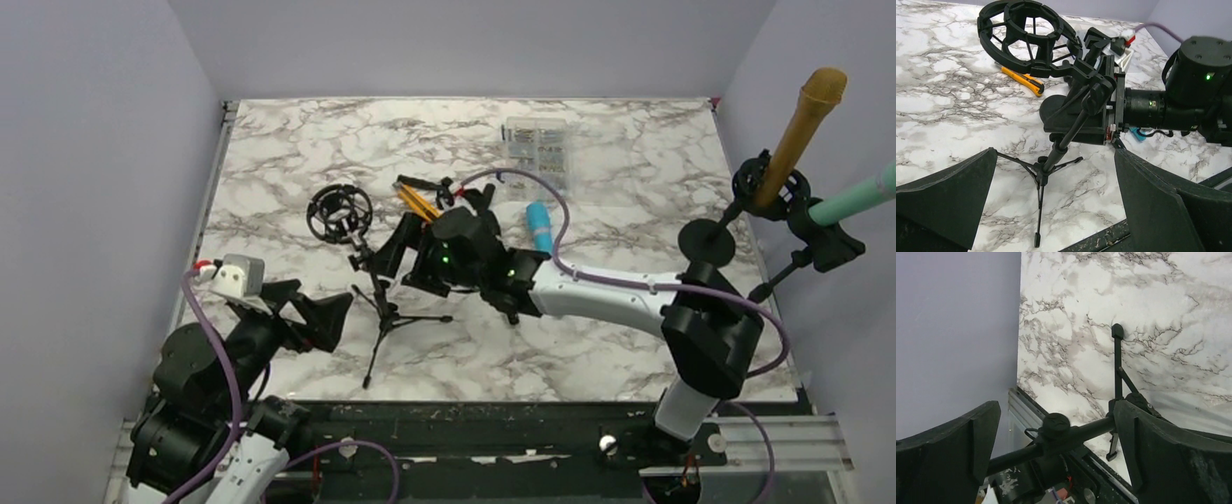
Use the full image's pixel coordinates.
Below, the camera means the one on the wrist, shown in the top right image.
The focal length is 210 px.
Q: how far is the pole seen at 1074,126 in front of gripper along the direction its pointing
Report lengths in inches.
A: Approximately 3.1 inches
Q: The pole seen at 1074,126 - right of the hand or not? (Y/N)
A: Y
